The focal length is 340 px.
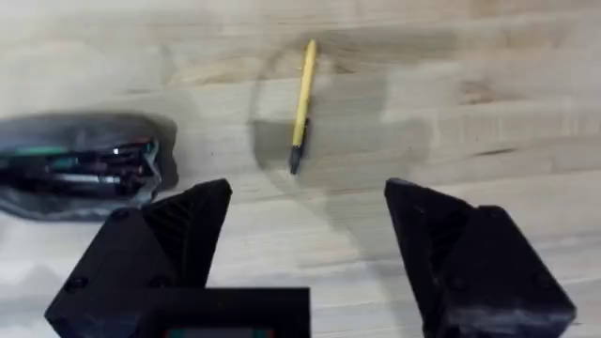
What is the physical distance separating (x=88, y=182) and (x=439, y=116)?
382mm

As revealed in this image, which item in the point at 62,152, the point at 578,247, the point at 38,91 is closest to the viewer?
the point at 62,152

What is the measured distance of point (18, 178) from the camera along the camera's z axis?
1.107 ft

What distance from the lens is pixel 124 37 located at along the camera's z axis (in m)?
0.359

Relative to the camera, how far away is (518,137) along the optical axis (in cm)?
39.1

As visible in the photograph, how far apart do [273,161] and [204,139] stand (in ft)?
0.265

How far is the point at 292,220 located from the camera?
0.406 meters

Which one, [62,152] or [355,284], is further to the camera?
[355,284]

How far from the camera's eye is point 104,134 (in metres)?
0.306

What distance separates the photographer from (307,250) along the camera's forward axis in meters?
0.414

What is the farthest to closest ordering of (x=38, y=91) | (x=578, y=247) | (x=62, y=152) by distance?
1. (x=578, y=247)
2. (x=38, y=91)
3. (x=62, y=152)

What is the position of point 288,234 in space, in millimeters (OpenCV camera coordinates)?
(-19, 84, 409)

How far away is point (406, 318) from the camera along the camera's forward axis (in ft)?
1.431

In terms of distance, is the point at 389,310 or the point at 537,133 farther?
the point at 389,310

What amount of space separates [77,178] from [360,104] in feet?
1.003

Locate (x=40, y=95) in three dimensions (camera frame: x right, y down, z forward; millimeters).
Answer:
(-284, -74, 369)

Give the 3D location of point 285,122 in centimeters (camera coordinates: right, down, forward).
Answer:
(-2.2, -4.6, 38.2)

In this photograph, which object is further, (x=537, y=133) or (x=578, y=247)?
(x=578, y=247)

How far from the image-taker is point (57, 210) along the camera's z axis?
31.4 centimetres

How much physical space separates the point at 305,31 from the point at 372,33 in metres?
0.071

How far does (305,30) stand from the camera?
14.26 inches

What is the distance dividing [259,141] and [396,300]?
262 mm
